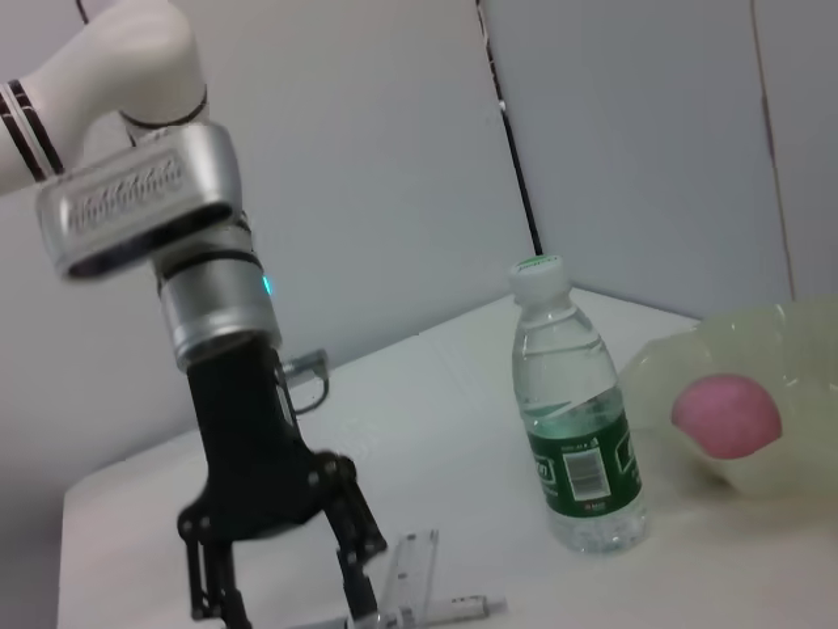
Q1. In the real world, how long is the bottle @ (568,396)?
A1. 18.4 cm.

Q2. How far should the jaws open to grab the bottle @ (568,396)?
A2. 5.8 cm.

